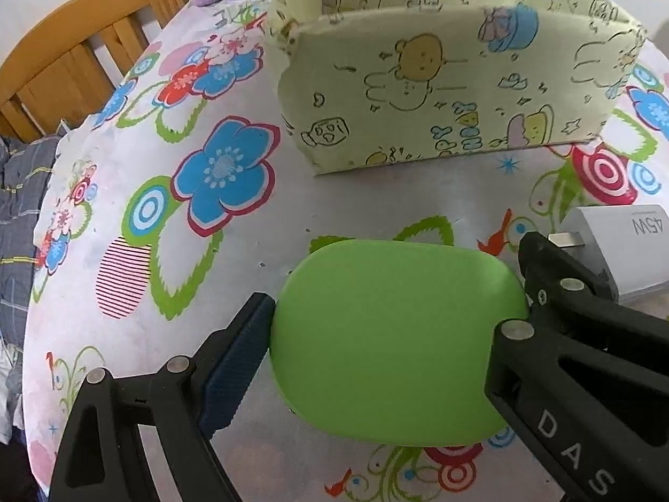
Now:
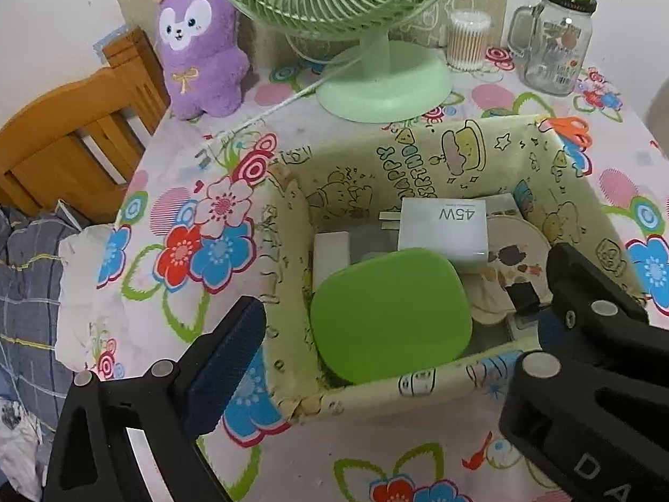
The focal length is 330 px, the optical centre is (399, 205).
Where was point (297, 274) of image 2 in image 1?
[308, 16]
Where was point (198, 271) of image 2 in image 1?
[200, 88]
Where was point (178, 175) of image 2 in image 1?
[193, 36]
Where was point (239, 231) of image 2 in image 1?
[248, 56]
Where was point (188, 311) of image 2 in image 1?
[182, 118]
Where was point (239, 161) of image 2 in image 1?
[254, 18]
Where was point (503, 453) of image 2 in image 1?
hidden
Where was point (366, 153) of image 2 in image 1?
out of view
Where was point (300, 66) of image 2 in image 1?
out of view
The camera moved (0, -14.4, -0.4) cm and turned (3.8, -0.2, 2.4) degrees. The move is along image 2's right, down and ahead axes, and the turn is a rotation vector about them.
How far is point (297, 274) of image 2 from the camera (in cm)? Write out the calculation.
Match in image 1: (308, 16)
Lens distortion: too large to triangulate
Depth ~ 18.6 cm
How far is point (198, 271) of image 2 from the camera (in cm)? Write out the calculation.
Match in image 1: (200, 88)
Lens distortion: too large to triangulate
Depth ~ 25.8 cm
